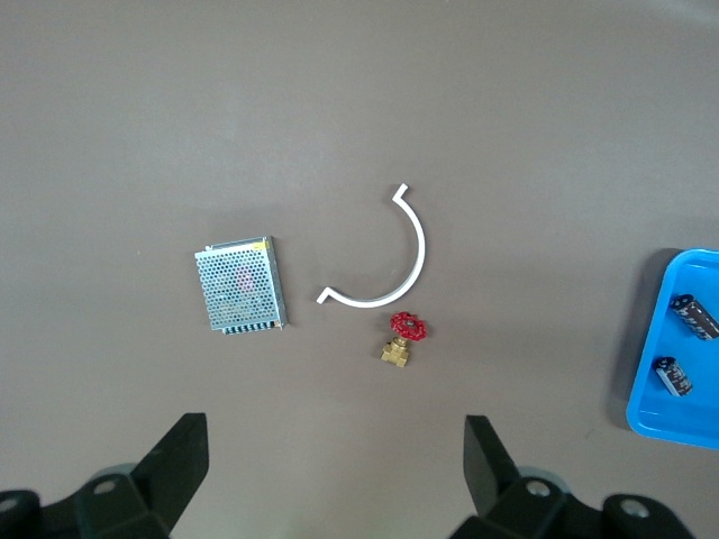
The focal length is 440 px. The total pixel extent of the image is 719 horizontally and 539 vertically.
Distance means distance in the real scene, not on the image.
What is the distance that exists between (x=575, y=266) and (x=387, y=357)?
288mm

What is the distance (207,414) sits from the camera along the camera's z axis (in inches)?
26.06

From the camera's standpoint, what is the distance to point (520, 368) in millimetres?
621

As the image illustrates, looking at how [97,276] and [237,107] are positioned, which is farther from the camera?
[97,276]

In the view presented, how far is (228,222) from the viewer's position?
2.009ft

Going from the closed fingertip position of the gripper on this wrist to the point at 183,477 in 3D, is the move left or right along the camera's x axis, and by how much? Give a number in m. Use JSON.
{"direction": "left", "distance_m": 0.044}

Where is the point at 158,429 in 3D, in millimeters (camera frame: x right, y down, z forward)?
(-316, 241, 670)

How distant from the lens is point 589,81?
55.5 cm

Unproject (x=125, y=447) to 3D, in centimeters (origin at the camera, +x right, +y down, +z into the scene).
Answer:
(-37.4, 27.2, 67.9)

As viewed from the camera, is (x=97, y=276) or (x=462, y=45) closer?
(x=462, y=45)

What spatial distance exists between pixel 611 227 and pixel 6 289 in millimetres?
877

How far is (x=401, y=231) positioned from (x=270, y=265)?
0.18m

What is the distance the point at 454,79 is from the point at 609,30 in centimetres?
20.0

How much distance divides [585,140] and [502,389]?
35.8cm

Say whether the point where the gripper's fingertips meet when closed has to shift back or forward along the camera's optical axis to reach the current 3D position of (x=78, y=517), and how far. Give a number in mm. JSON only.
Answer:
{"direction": "back", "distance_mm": 68}

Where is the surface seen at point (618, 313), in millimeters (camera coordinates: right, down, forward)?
(355, 55, 601)

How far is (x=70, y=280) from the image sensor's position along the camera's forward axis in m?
0.64

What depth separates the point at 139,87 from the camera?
0.59 m

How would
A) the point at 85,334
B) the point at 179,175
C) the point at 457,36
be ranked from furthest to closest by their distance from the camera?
the point at 85,334 → the point at 179,175 → the point at 457,36

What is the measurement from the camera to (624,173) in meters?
0.57

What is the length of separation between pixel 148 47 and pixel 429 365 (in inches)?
22.97

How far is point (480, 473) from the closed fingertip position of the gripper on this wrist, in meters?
0.06

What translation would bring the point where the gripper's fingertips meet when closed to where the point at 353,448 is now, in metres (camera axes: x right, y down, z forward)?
(-0.004, 0.201, 0.493)

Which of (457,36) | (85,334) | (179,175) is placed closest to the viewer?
(457,36)

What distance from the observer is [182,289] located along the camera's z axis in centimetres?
63.2

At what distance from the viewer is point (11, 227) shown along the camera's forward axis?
631mm
